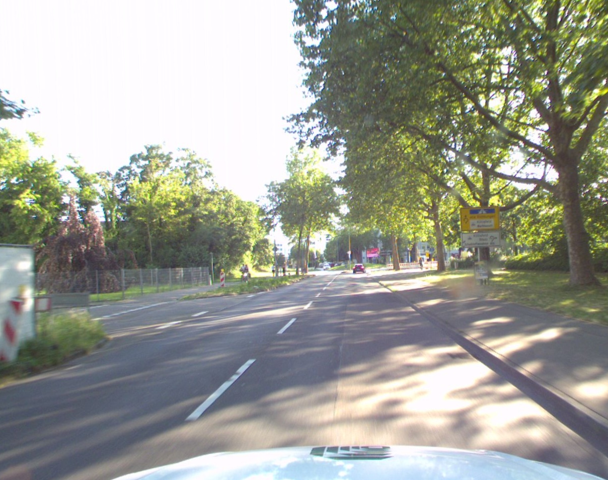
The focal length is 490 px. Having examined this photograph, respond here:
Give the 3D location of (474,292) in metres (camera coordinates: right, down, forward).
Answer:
(7.20, 2.19, 19.85)

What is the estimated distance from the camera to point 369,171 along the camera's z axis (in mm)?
31337

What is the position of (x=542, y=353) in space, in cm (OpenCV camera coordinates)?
(359, 168, 698)

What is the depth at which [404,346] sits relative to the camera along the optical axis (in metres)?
8.65

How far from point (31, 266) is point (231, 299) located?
15313mm

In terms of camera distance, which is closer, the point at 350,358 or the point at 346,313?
the point at 350,358

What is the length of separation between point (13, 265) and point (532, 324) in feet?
32.9

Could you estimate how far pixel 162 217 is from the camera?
195ft

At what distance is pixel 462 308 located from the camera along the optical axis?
14296mm

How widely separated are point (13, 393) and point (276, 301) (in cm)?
1485

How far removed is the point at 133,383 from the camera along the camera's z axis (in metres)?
6.51

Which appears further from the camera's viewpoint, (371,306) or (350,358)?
(371,306)

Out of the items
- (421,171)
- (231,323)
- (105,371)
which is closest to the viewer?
(105,371)

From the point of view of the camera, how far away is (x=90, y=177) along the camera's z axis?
2241 inches

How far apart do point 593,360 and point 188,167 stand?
67832 mm

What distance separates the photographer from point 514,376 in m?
6.20

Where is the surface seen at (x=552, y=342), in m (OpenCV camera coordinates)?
(4.15, 1.69, 7.74)

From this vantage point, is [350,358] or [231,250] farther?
[231,250]

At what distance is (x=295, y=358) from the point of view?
7.61 meters

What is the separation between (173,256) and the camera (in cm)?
5665

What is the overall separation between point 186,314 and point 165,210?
38.5 metres

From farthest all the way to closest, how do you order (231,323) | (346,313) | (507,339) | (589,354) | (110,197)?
(110,197)
(346,313)
(231,323)
(507,339)
(589,354)

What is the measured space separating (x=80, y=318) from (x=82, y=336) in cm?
120
